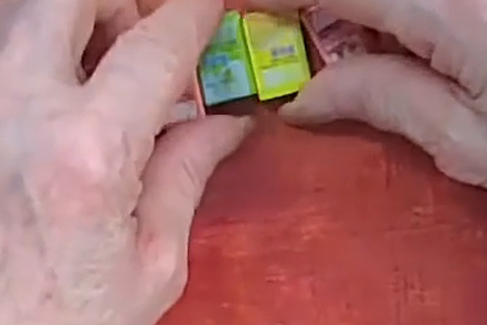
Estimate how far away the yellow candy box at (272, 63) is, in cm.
23.2
